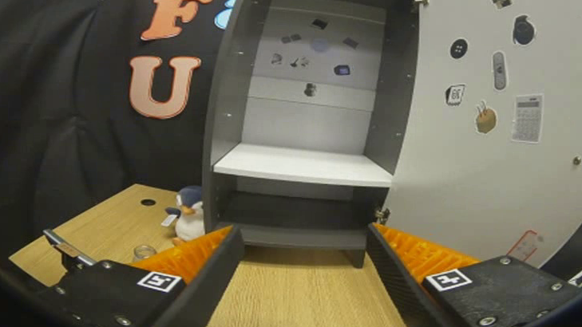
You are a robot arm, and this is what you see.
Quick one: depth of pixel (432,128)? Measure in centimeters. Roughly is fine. It's about 39 centimeters away.
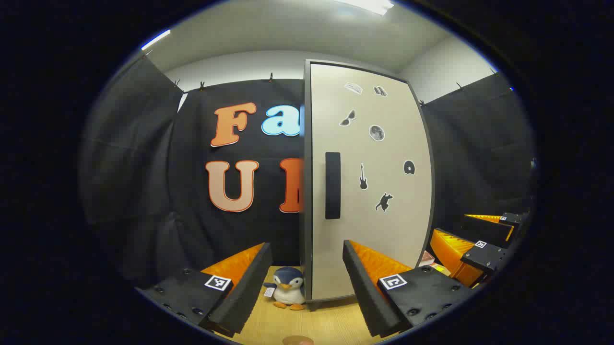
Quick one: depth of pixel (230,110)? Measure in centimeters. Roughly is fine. It's about 77 centimeters away.
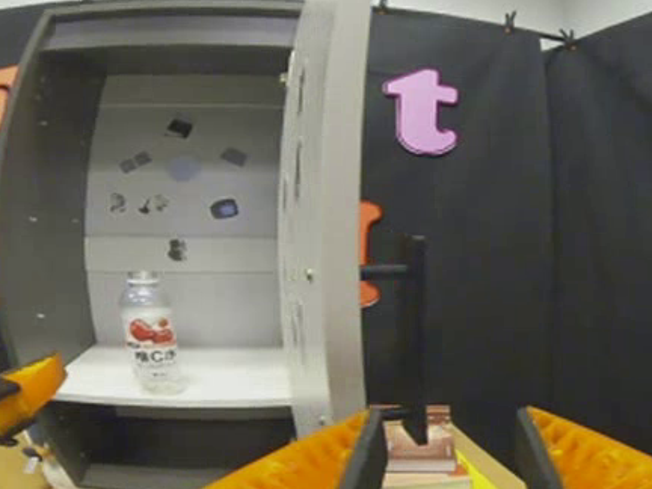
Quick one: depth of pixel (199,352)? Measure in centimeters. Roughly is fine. It's about 87 centimeters away.
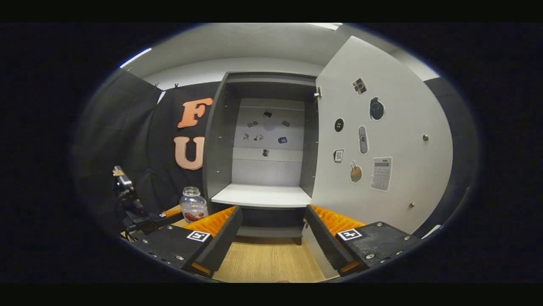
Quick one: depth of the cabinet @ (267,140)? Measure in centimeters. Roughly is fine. It's about 77 centimeters away.
